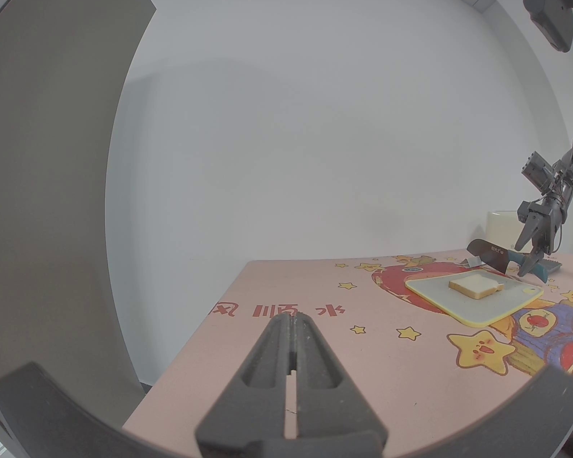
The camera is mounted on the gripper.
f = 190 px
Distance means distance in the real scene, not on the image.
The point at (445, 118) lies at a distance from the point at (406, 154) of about 322 millimetres.
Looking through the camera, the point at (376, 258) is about 585 millimetres away.
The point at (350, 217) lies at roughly 600 millimetres from the camera.
